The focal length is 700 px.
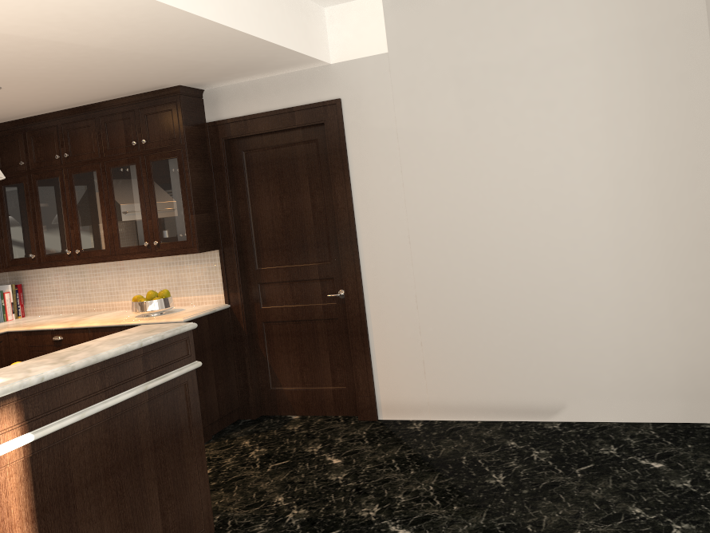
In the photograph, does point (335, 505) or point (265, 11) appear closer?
point (335, 505)

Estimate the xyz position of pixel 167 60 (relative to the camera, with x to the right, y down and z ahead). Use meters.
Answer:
(-1.17, -1.28, 4.29)

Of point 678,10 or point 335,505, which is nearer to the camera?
point 335,505

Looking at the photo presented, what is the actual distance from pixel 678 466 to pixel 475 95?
98.3 inches

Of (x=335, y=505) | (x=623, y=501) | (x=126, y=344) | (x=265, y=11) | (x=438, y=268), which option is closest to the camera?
(x=126, y=344)

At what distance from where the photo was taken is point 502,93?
15.0 ft

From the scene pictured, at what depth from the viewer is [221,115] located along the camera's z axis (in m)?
5.36

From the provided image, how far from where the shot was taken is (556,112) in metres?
4.47

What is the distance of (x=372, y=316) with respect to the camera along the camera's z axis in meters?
5.11

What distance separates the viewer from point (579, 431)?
4496 millimetres

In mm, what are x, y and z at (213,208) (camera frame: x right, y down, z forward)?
(-1101, -450, 5437)

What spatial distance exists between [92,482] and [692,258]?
353 centimetres

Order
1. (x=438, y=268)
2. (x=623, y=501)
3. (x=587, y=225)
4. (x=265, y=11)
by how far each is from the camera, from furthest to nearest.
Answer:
(x=438, y=268)
(x=587, y=225)
(x=265, y=11)
(x=623, y=501)

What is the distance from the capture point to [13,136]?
5.76m

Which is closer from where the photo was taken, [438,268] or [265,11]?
[265,11]

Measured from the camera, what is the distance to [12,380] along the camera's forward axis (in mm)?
2418

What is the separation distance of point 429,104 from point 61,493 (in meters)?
3.31

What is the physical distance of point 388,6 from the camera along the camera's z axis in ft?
15.7

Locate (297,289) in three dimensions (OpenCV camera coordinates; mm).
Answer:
(-437, 171, 5406)

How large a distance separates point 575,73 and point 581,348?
1.75 metres

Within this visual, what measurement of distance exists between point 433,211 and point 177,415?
2352 mm

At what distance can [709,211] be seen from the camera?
423 cm

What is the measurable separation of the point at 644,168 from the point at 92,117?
159 inches
